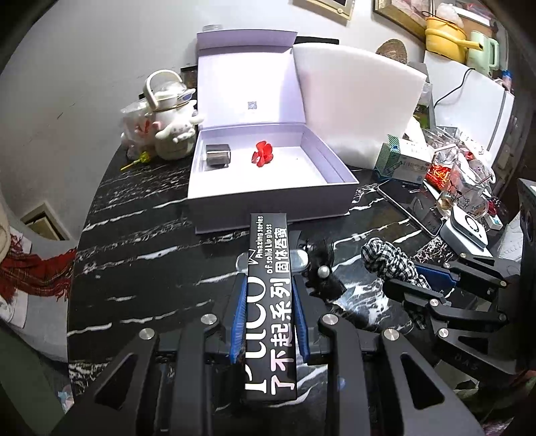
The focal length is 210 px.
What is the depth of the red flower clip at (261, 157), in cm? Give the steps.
Physical span ≈ 4.8 cm
Endpoints: (258, 167), (267, 142)
Span in the image = √((267 - 258)² + (167 - 142)²) = 27 px
Depth = focal length · physical span / span in the image = 210 · 4.8 / 27 = 37.3 cm
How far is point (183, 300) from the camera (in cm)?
19.9
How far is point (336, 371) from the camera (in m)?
0.05
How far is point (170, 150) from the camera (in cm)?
36.0
